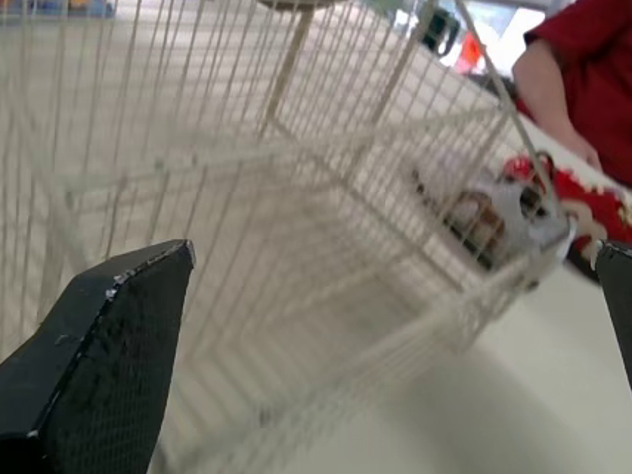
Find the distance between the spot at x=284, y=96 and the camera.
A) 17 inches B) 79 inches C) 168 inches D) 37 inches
A
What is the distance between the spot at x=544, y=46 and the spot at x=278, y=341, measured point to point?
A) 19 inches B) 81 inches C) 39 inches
C
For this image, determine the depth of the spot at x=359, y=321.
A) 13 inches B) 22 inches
A
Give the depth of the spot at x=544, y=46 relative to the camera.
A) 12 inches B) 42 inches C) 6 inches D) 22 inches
B
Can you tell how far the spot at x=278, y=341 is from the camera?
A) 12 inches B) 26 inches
A
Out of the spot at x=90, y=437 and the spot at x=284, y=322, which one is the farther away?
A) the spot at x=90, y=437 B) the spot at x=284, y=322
B
